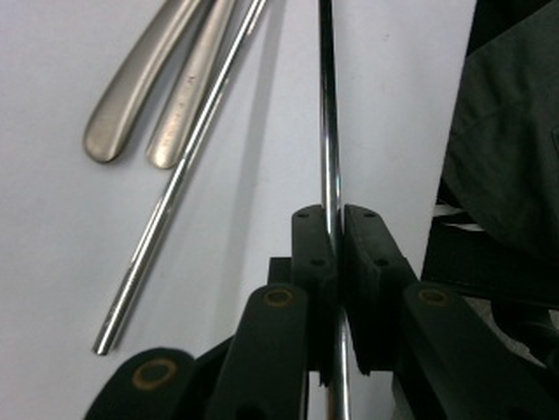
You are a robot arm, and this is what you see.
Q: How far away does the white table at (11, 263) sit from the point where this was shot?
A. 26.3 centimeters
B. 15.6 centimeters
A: B. 15.6 centimeters
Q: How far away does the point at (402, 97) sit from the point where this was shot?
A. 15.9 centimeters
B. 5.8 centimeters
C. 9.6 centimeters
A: A. 15.9 centimeters
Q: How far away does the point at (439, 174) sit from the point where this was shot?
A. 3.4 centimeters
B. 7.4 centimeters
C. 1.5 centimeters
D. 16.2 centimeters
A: D. 16.2 centimeters
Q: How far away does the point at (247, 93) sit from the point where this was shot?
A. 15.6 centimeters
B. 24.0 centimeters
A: A. 15.6 centimeters
